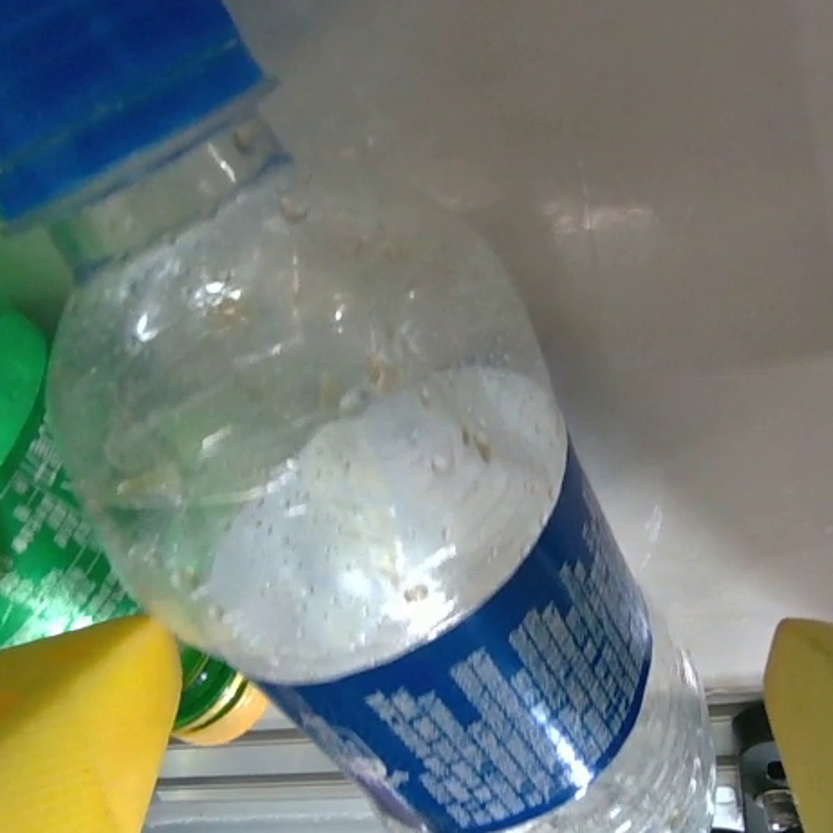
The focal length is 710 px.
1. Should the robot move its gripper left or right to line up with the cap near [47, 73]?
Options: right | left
left
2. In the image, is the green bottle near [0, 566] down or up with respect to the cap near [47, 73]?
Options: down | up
down
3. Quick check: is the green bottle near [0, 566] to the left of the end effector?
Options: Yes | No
Yes
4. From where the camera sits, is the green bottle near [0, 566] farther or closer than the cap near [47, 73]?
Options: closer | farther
farther
